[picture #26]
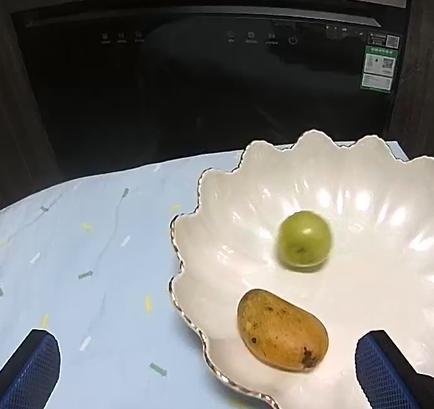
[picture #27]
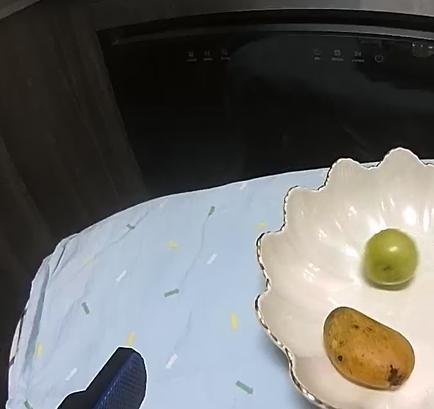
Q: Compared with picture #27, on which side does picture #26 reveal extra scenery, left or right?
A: Right.
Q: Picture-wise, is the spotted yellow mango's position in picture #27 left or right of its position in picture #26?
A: Right.
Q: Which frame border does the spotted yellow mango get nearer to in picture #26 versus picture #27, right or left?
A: Left.
